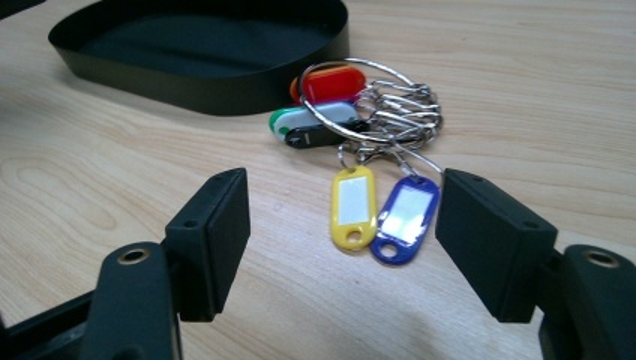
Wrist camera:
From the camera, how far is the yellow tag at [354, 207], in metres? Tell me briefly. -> The yellow tag at [354, 207] has a depth from the camera of 0.15 m.
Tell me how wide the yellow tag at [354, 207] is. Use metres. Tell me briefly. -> In reality, the yellow tag at [354, 207] is 0.02 m wide.
